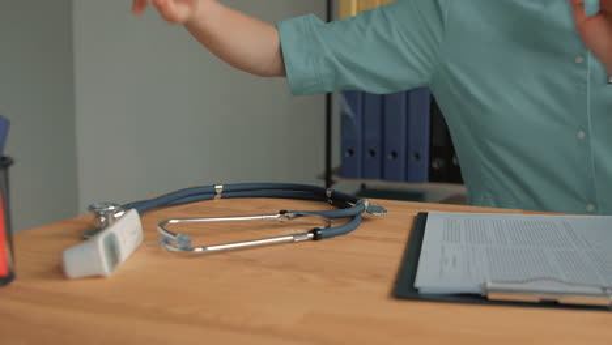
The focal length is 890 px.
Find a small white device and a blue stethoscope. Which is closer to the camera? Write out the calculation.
Small white device: pixel (105, 242), depth ~ 78.2 cm
Blue stethoscope: pixel (260, 191), depth ~ 106.7 cm
Depths: 78.2 < 106.7
Closer to the camera: small white device
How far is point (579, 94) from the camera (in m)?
1.23
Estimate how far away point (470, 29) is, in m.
1.29
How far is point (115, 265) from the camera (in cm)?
79.7
